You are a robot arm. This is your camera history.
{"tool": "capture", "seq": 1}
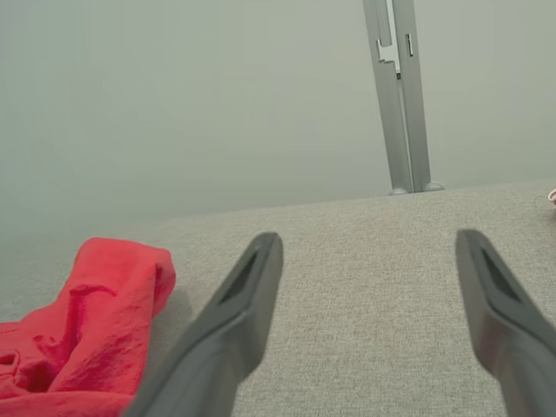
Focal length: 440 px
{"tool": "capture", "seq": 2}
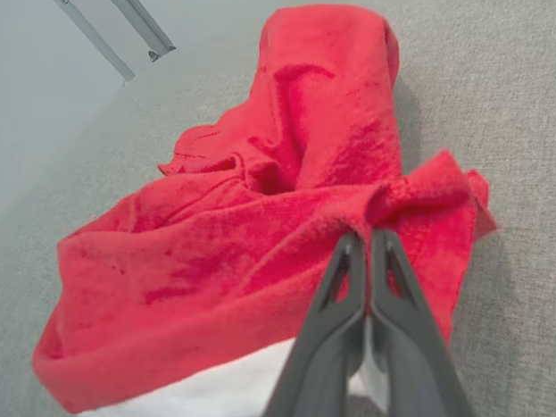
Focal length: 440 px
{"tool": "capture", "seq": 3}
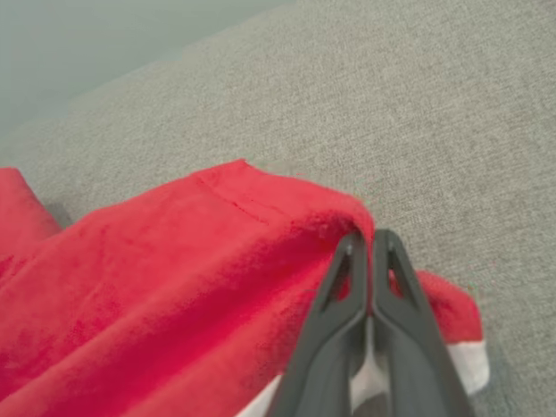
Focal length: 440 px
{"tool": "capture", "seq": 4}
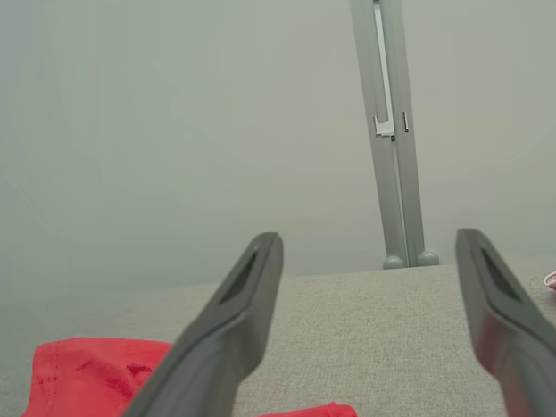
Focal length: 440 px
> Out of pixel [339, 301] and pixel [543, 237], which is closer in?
Pixel [339, 301]
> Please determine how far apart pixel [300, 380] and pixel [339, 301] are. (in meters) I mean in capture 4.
0.123m
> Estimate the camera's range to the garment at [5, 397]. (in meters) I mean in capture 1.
0.240m
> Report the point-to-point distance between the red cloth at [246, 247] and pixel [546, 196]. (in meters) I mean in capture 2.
0.122m
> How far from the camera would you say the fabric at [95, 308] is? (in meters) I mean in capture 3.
0.156m
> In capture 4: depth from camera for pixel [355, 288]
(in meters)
0.466m
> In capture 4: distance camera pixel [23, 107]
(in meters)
0.893m
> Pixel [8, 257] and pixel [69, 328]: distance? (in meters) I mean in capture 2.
0.274m
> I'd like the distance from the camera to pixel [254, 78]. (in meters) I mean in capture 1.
0.770m
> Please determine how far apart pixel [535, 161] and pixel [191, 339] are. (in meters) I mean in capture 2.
0.157m
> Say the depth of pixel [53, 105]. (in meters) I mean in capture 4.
0.874m
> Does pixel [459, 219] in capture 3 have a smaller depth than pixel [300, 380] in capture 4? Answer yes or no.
Yes
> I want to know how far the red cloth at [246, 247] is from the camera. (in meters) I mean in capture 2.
0.161m
